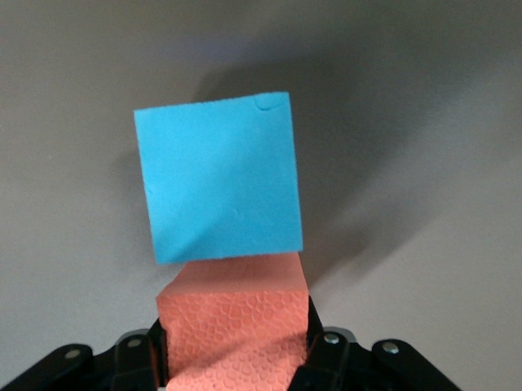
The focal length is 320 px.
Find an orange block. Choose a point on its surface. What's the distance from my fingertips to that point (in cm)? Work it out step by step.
Where the fingertips would meet: at (242, 311), depth ≈ 16.4 cm
Orange block: at (232, 313), depth ≈ 11.8 cm
Forward = object depth − fingertip depth = 11.8 − 16.4 = -4.6 cm
Right of the fingertips ≈ 0.0 cm
Down from the fingertips ≈ -1.6 cm
Distance = √(forward² + right² + down²) = √((-4.6)² + 0.0² + (-1.6)²) = 4.9 cm
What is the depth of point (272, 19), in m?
0.17
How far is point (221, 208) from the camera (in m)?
0.12
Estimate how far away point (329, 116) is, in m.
0.17
